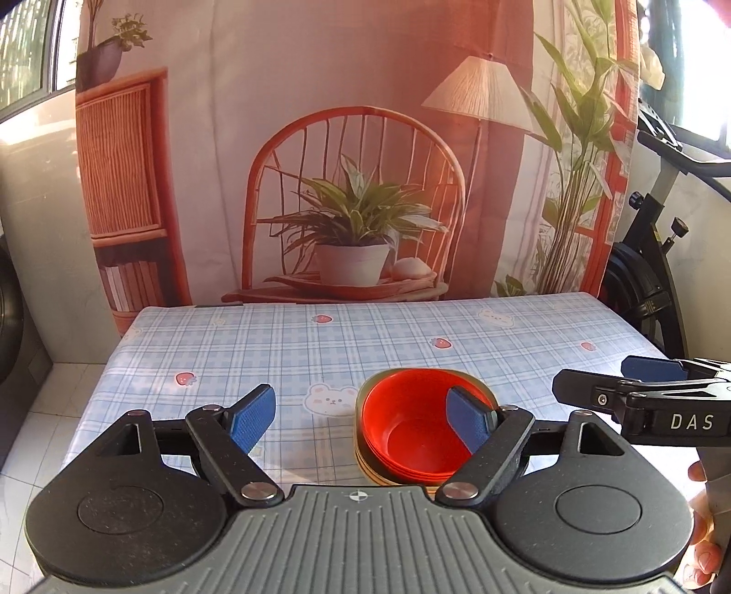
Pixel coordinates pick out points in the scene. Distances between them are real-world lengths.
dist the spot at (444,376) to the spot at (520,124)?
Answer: 54.0 cm
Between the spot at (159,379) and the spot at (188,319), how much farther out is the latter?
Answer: 12.5 cm
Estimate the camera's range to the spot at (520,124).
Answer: 54.9 cm
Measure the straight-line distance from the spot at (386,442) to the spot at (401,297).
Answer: 44.8 cm
